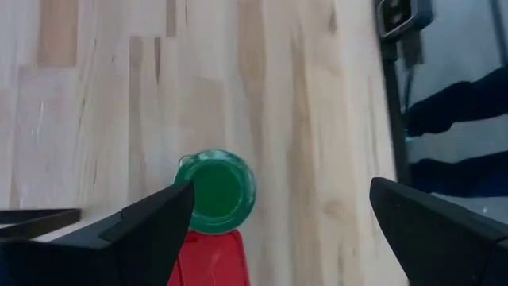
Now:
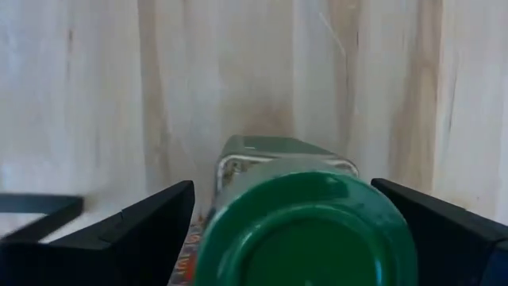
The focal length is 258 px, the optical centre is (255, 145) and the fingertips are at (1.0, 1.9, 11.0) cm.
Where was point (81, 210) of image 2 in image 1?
[79, 218]
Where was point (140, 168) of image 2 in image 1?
[125, 187]
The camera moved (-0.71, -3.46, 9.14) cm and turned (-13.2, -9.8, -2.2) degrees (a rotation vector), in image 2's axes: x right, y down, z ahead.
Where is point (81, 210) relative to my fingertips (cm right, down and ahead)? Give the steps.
Match in image 1: (79, 218)
Lens distortion: small
With the camera's turn undone = (79, 218) rotated by (13.2, 9.8, 2.2) degrees = (141, 148)
Disparity in y = 148 - 210 = -62 px
Pixels from centre = 148 - 145 = 3 px
Depth = (focal length * move down - pixels from centre * move ahead) / disparity = (258 * (-3.46) - 3 * 9.14) / (-62) = (-892.68 - 27.42) / (-62) = -920.1 / (-62) = 14.8 cm
Right of the camera = (x - centre x) * depth / focal length = (81 - 255) * 14.8 / 258 = -10.0 cm
Down from the camera = (y - centre y) * depth / focal length = (210 - 145) * 14.8 / 258 = 3.7 cm
Offset = (right, down, depth) - fingertips = (-10.0, 3.7, 14.8) - (1.0, 1.9, 11.0) = (-11.0, 1.8, 3.8) cm
Would closing now pinch that exact spot? no
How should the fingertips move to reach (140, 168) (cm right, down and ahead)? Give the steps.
Match in image 1: (125, 187)
Lens distortion: small
With the camera's turn undone = (125, 187) rotated by (13.2, 9.8, 2.2) degrees = (177, 122)
Disparity in y = 122 - 168 = -46 px
Pixels from centre = 122 - 145 = -23 px
Depth = (focal length * move down - pixels from centre * move ahead) / disparity = (258 * (-3.46) - (-23) * 9.14) / (-46) = (-892.68 - (-210.22)) / (-46) = -682.46 / (-46) = 14.8 cm
Right of the camera = (x - centre x) * depth / focal length = (140 - 255) * 14.8 / 258 = -6.6 cm
Down from the camera = (y - centre y) * depth / focal length = (168 - 145) * 14.8 / 258 = 1.3 cm
Offset = (right, down, depth) - fingertips = (-6.6, 1.3, 14.8) - (1.0, 1.9, 11.0) = (-7.6, -0.6, 3.8) cm
Would closing now pinch that exact spot? no
